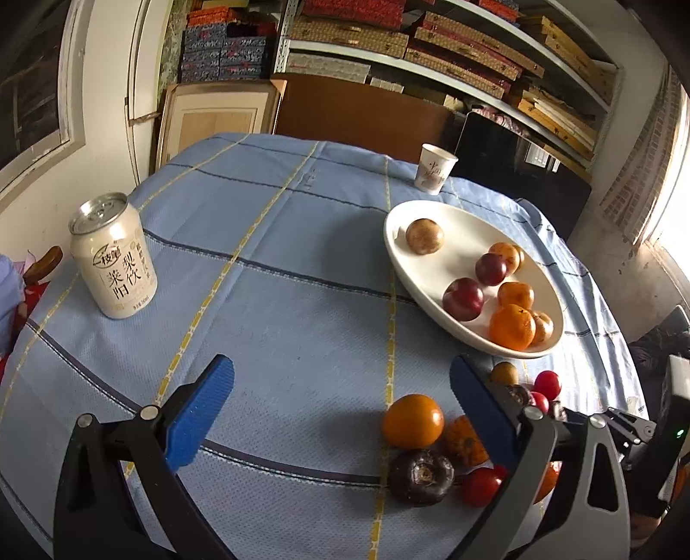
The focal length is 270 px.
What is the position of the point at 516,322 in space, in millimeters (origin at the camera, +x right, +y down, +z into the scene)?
(156, 34, 197)

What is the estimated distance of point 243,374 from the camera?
0.17m

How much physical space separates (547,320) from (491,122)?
1.19 meters

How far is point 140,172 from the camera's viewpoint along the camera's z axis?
1.04m

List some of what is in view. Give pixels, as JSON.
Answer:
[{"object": "cream drink can", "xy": [112, 258]}, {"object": "plate", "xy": [400, 245]}]

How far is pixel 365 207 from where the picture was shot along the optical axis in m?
0.37

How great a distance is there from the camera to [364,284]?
0.26 meters

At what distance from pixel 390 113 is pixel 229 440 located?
132.4 cm

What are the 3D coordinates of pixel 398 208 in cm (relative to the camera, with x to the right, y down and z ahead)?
(6.9, -9.1, 30.8)

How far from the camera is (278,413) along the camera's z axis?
158 millimetres

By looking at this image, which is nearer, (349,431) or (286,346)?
(349,431)

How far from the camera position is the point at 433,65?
0.87 meters

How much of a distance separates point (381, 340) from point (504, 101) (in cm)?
148.1

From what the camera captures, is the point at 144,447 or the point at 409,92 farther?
the point at 409,92

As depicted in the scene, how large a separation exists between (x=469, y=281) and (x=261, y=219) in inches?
9.36

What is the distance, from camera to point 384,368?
198 mm

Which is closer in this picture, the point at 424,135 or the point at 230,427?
the point at 230,427

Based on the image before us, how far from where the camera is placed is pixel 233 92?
939mm
